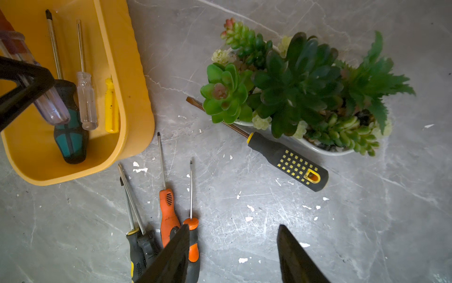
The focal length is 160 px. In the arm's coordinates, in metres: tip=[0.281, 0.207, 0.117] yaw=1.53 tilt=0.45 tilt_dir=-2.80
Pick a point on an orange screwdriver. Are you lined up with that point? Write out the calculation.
Orange screwdriver: at (193, 268)
Spot straight below the gripper: (243, 178)
Error right in the picture ≈ -0.061 m
Error up in the picture ≈ -0.108 m
Picture right, in the arm's axes = (cos(yaw), sin(yaw)) = (cos(1.53), sin(1.53)) = (0.041, 0.999)
Picture up, in the arm's axes = (-sin(yaw), cos(yaw)) = (-0.999, 0.041)
Move = error right × picture right + error up × picture up = -0.061 × (0.041, 0.999) + (-0.108) × (-0.999, 0.041) = (0.105, -0.065) m
New position = tip + move = (0.281, 0.207) + (0.105, -0.065) = (0.386, 0.142) m
Length of the move = √(0.105² + (-0.065)²) = 0.123 m
Lined up (within 0.02 m)? 0.123 ≥ 0.02, so no
